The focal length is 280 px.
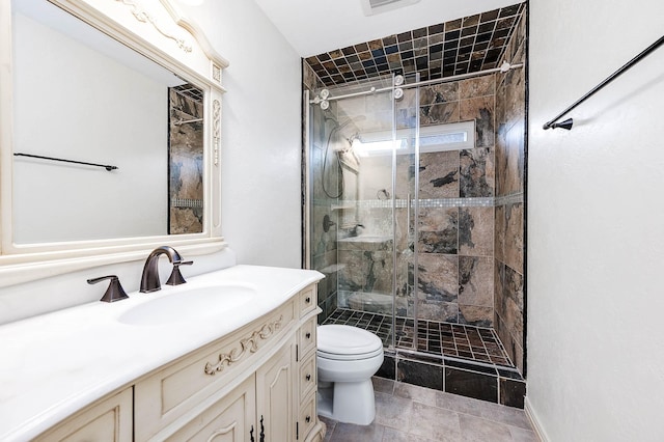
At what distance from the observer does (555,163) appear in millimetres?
1286

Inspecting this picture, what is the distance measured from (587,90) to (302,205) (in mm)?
1806

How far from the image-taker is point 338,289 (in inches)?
99.3

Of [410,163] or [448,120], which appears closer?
[410,163]

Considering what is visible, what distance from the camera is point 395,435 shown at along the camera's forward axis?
4.76 feet

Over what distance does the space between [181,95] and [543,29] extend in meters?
1.83

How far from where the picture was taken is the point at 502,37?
199 centimetres

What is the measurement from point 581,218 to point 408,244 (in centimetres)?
120

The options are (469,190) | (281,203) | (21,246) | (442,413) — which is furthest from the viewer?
(469,190)

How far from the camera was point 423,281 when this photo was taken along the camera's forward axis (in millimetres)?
2697

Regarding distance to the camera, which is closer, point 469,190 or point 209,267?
point 209,267

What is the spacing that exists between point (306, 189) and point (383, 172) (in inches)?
25.3

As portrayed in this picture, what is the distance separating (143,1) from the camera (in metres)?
1.03

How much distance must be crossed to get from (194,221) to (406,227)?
60.3 inches

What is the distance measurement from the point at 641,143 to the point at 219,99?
1.59 meters

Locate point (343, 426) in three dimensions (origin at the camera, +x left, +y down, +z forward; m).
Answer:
(-0.06, 1.11, 1.51)

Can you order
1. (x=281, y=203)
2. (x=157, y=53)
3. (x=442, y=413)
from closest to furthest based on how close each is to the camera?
(x=157, y=53) → (x=442, y=413) → (x=281, y=203)

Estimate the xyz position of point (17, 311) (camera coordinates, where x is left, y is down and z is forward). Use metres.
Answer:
(0.80, 0.23, 0.72)

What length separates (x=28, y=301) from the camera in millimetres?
740

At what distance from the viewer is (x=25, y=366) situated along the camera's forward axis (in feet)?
1.60

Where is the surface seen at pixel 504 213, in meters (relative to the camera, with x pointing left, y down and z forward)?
(-1.31, -0.06, 2.13)

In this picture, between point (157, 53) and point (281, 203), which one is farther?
point (281, 203)

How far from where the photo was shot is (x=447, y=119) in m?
2.59
